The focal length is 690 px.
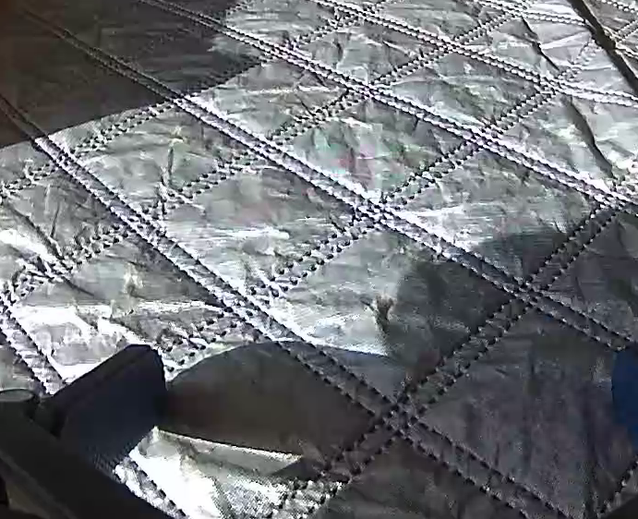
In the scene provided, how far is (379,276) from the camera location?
0.575ft

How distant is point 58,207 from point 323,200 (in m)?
0.083

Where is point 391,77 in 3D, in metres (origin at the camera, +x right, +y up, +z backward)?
(0.026, 0.067, -0.249)

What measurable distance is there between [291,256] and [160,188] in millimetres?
52

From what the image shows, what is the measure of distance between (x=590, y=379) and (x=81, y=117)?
0.194m

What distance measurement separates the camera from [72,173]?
0.217 meters

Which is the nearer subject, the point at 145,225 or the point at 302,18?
the point at 145,225

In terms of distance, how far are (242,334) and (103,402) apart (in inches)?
1.99

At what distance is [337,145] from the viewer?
219 mm

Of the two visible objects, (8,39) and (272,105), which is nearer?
(272,105)

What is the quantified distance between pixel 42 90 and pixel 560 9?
0.232m

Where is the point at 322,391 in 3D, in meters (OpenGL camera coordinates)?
(0.001, -0.029, -0.150)

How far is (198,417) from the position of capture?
14.6 cm

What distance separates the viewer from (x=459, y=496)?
0.422ft

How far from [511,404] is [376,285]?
0.047m

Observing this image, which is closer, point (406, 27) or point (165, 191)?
point (165, 191)

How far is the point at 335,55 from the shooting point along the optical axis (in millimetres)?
265

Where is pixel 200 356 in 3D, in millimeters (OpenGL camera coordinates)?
(-28, -23, -160)

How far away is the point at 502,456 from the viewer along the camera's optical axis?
0.134 metres

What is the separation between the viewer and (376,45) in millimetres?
269

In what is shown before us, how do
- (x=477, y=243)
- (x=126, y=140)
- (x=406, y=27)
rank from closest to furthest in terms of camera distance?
(x=477, y=243), (x=126, y=140), (x=406, y=27)

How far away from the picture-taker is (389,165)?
210 millimetres

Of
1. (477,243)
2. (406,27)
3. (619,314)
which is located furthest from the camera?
(406,27)
